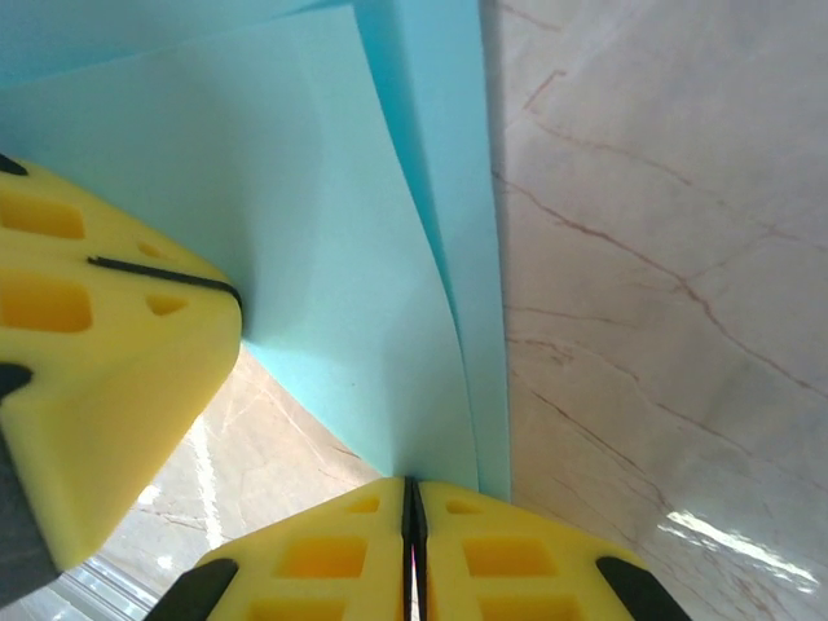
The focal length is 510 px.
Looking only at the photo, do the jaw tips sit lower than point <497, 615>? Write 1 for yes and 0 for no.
0
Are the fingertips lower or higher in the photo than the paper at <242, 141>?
lower
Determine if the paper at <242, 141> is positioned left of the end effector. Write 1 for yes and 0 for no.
1
